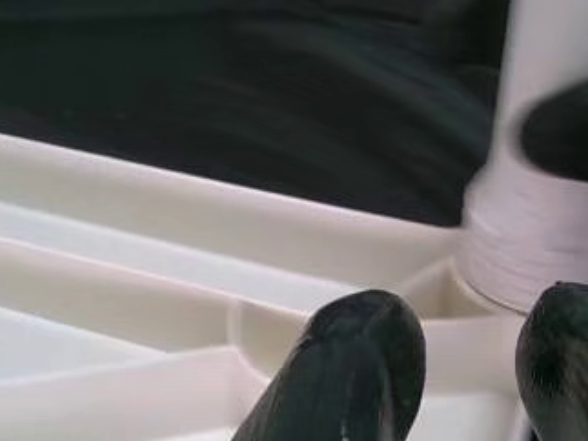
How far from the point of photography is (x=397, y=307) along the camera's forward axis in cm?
9.3

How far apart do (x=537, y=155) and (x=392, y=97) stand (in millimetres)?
174

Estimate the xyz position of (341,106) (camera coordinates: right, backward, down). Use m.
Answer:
(0.022, -0.343, -0.051)

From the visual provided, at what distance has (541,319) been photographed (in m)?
0.084

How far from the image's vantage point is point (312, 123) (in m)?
0.332

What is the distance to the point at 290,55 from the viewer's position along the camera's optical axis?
15.27 inches

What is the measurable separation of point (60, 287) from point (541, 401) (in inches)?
7.77

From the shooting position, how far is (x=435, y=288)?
0.766 feet

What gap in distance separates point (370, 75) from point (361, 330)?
0.299m

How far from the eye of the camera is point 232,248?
0.263 meters

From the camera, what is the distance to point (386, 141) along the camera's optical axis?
315 millimetres

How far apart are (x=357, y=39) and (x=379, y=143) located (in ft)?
0.341

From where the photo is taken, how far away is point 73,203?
28.8 cm

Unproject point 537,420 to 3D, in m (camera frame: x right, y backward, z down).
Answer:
(0.029, -0.085, 0.024)

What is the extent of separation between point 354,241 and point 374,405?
18.0cm

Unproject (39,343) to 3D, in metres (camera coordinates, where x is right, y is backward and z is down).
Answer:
(-0.078, -0.241, 0.039)

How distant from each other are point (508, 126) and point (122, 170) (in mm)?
146

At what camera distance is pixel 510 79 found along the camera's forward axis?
0.658ft
